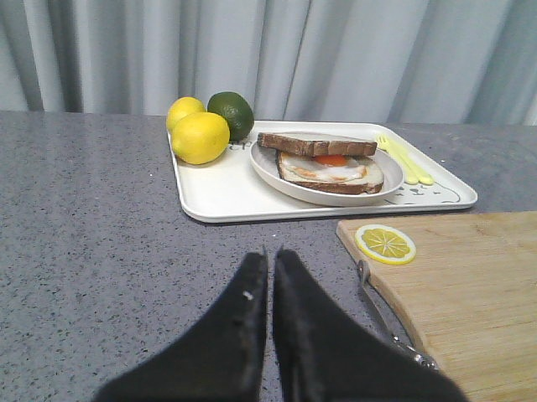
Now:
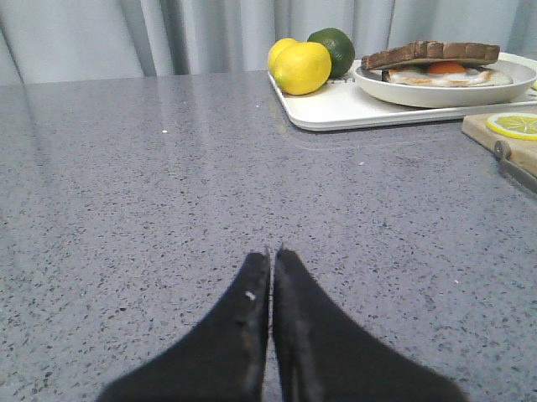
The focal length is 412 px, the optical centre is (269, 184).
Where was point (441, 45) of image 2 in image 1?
[327, 145]
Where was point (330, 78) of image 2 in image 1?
[228, 141]
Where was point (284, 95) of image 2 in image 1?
[181, 165]
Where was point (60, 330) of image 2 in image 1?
out of view
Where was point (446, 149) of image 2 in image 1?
[320, 258]
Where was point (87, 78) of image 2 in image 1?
out of view
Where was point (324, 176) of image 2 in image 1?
[205, 292]
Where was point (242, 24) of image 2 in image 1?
[144, 67]
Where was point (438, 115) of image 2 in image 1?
[318, 213]
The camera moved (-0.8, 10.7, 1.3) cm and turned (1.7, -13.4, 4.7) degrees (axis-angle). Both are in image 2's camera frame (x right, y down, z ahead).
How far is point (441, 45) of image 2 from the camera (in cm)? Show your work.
Same point in image 1: (327, 145)
Lens distortion: small
Without the rotation = (327, 145) rotated by (-1.7, 13.4, -4.7) degrees = (427, 146)
Disparity in y = 146 - 45 = 101 px
Pixels from centre = 146 - 184 = -38 px
Depth = (focal length * move down - pixels from centre * move ahead) / disparity = (412 * 10.7 - (-38) * 1.3) / 101 = (4408.4 - (-49.4)) / 101 = 4457.8 / 101 = 44.1 cm
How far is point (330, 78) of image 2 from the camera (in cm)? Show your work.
Same point in image 1: (228, 141)
Lens distortion: small
Without the rotation = (228, 141) rotated by (-1.7, 13.4, -4.7) degrees = (322, 153)
Disparity in y = 153 - 78 = 75 px
Pixels from centre = 153 - 184 = -31 px
Depth = (focal length * move down - pixels from centre * move ahead) / disparity = (412 * 10.7 - (-31) * 1.3) / 75 = (4408.4 - (-40.3)) / 75 = 4448.7 / 75 = 59.3 cm
